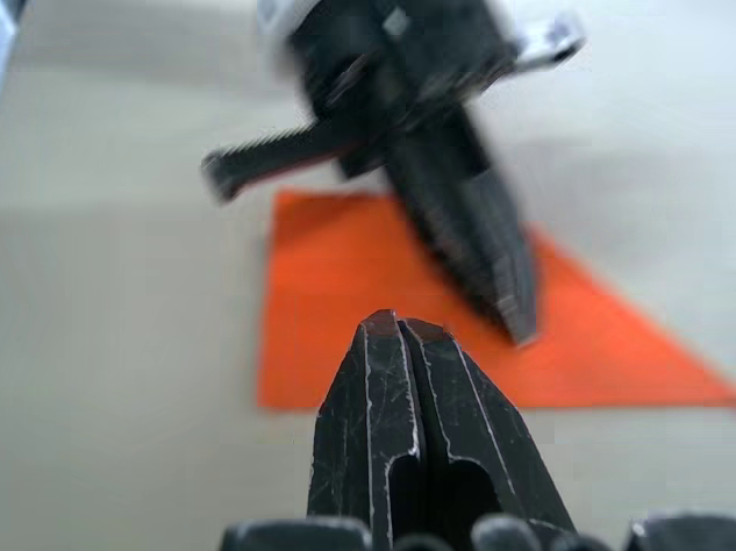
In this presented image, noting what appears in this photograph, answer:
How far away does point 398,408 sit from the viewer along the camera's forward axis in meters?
0.06

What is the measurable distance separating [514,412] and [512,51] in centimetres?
9.9

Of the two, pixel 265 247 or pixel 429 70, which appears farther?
pixel 265 247

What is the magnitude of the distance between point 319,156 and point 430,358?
85 mm

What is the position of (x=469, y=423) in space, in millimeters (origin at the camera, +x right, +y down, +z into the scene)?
(14, 20, 63)

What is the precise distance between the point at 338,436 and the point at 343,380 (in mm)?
11

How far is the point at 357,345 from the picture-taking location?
0.255ft

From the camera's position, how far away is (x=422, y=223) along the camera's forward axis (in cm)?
14.3

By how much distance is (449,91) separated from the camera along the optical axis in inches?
4.77

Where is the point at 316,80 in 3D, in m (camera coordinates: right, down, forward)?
(-0.015, -0.056, 0.130)

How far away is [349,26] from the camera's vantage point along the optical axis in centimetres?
11.9

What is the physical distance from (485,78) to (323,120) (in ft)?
0.16

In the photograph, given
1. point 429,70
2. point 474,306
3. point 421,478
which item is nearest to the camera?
point 421,478

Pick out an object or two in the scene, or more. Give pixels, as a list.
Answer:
- paper (327, 306)

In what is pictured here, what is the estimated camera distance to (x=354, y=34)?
0.389 ft

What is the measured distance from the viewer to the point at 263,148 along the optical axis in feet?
0.43

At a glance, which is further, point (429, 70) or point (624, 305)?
point (624, 305)

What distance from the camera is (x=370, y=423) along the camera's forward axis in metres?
0.06
